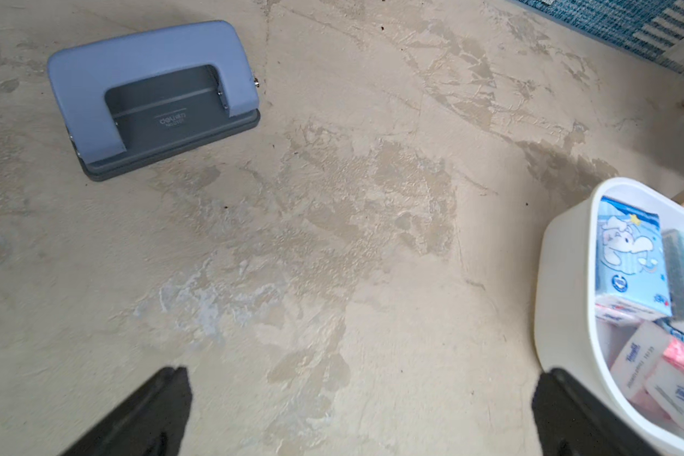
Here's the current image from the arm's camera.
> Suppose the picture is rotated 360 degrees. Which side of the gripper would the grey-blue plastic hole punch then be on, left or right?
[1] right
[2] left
[2]
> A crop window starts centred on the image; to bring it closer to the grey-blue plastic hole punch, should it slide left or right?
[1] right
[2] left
[2]
